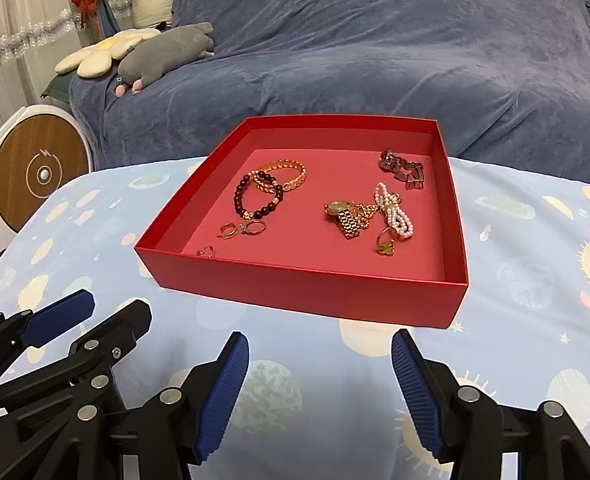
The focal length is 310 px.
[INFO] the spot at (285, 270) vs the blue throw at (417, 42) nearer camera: spot at (285, 270)
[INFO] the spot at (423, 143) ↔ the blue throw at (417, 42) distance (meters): 0.796
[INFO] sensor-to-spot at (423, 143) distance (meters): 0.331
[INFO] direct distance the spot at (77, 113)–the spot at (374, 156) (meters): 1.198
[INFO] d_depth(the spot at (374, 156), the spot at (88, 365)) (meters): 0.263
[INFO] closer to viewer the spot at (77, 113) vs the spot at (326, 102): spot at (326, 102)
